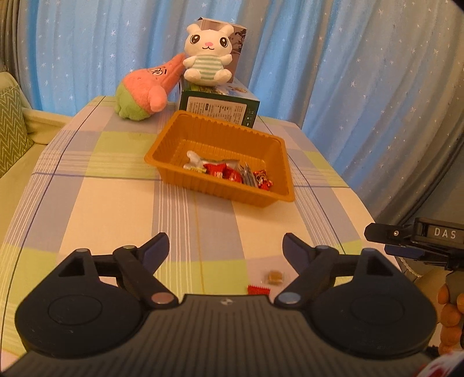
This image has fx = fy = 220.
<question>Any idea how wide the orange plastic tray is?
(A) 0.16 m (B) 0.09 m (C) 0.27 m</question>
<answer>C</answer>
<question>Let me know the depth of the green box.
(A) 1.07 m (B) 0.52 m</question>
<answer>B</answer>
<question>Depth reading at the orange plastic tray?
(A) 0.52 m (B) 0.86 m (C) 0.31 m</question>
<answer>A</answer>
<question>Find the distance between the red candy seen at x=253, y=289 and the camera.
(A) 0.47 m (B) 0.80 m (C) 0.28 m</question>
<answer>C</answer>
